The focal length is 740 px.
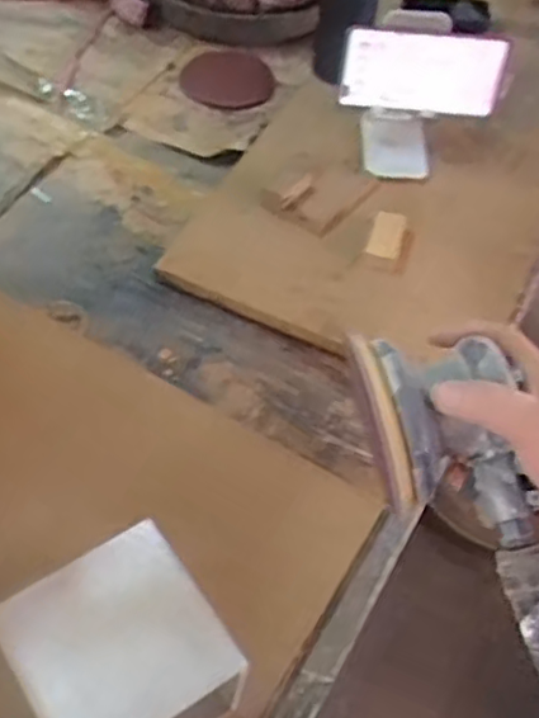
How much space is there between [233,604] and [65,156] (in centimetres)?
54.0

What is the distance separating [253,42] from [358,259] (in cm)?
41.8

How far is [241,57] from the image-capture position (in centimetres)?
97.9

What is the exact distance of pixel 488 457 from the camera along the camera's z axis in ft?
1.444

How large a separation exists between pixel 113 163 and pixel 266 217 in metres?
0.202

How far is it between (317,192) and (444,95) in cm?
18.6

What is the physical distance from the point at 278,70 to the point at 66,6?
0.963 ft

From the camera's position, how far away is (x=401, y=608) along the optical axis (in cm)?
134.0

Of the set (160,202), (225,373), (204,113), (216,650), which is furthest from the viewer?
(204,113)

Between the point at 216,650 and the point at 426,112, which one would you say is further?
the point at 426,112

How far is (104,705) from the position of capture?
1.241ft

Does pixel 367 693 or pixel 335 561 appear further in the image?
pixel 367 693

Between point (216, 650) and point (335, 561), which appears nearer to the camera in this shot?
point (216, 650)

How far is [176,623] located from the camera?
409 mm

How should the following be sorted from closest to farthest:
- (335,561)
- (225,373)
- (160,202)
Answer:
(335,561)
(225,373)
(160,202)

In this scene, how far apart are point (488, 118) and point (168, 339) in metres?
0.444

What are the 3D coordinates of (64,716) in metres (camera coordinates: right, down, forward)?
(-0.110, 0.192, 0.375)

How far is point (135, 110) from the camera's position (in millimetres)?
893

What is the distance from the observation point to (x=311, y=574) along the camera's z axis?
0.556m

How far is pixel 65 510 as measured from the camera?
56.1 cm

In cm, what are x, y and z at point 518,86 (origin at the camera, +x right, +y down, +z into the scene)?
(27.0, -29.7, 88.6)

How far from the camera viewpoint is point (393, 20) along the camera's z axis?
0.789m

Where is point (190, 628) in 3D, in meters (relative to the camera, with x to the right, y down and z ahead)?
(-0.045, 0.153, 0.410)
